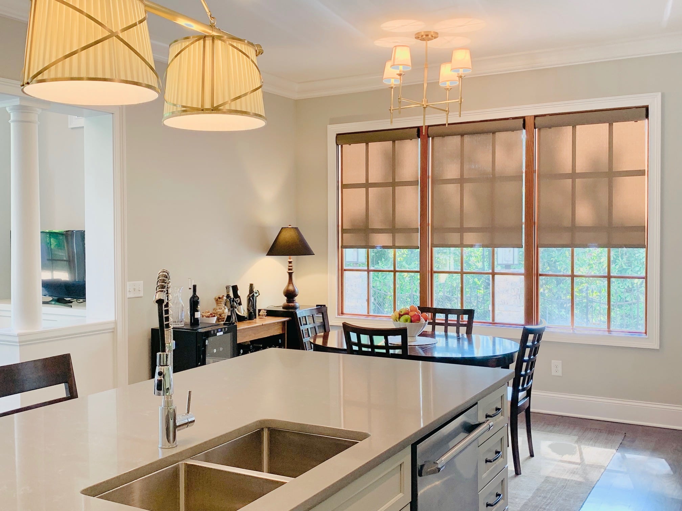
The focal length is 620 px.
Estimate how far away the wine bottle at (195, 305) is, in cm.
453.1
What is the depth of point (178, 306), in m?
4.574
